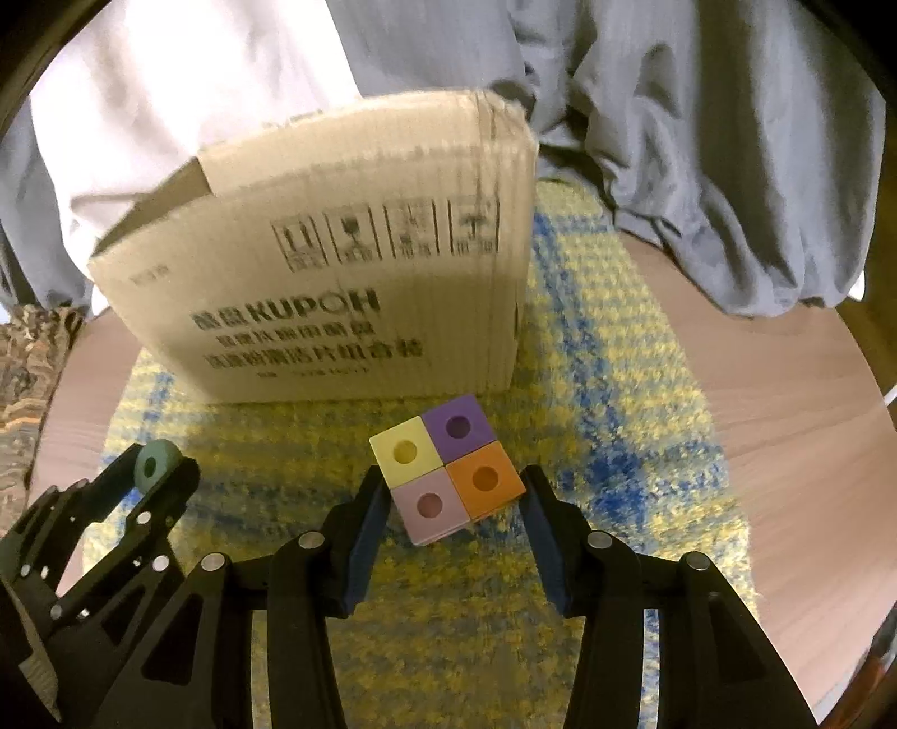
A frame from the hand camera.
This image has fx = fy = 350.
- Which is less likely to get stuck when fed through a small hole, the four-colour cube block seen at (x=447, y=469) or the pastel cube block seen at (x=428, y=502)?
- the pastel cube block
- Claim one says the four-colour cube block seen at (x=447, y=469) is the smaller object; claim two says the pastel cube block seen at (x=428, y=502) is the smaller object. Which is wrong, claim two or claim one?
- claim one
